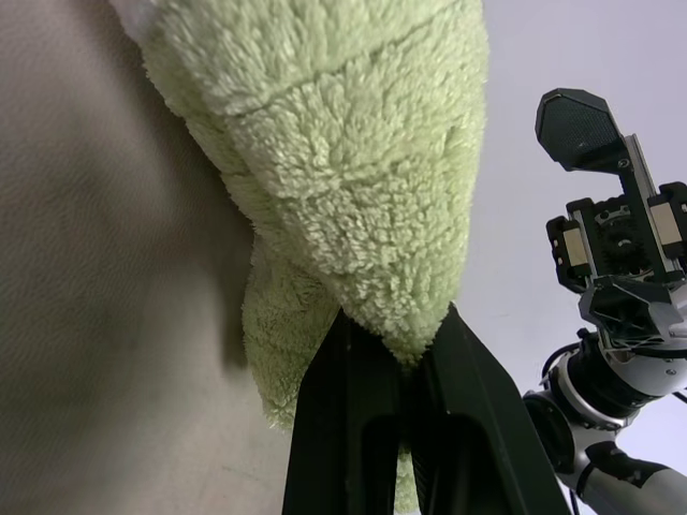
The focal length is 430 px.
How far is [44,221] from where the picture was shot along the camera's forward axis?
0.072m

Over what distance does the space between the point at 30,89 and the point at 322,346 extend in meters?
0.063

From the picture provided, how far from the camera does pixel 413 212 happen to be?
0.059 metres

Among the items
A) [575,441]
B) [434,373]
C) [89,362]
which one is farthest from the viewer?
[575,441]

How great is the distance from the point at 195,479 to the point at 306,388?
3.61 inches

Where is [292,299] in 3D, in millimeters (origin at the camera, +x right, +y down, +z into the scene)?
(-11, 10, 94)

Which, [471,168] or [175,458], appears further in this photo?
[175,458]

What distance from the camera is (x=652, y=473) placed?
0.302 meters

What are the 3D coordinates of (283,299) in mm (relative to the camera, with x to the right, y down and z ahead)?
(-13, 10, 95)

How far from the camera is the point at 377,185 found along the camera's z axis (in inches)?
2.25

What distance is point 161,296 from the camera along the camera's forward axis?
0.099 metres

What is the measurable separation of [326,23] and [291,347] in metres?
0.070

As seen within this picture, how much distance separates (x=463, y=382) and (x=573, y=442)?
13.55 inches

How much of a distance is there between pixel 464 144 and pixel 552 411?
34.8 cm

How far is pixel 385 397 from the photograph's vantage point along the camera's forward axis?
5.9 centimetres

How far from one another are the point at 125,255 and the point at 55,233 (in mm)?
15

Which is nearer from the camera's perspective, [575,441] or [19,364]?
[19,364]

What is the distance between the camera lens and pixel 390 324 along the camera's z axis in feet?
0.205

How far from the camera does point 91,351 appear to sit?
85 millimetres

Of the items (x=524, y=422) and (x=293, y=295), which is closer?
(x=524, y=422)

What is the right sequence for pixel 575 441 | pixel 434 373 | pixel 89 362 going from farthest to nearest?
pixel 575 441 → pixel 89 362 → pixel 434 373

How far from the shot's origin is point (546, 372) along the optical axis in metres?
0.353

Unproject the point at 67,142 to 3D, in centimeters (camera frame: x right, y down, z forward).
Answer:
(-4.9, -2.0, 7.4)
